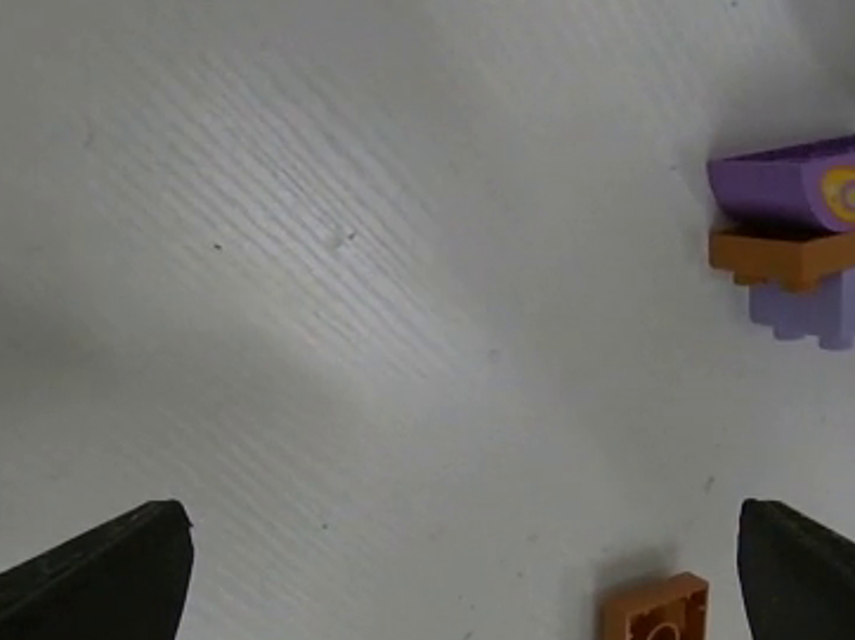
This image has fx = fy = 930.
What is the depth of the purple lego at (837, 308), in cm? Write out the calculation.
Real size ≈ 2.0 cm
Opposite edges: (831, 277), (846, 348)
Size in the image = √((846 - 831)² + (348 - 277)²) = 73 px
Depth = focal length × real size / size in the image = 930 × 2.0 / 73 = 25.5 cm
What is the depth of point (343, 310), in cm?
19.8
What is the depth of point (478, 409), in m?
0.223
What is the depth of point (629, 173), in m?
0.231
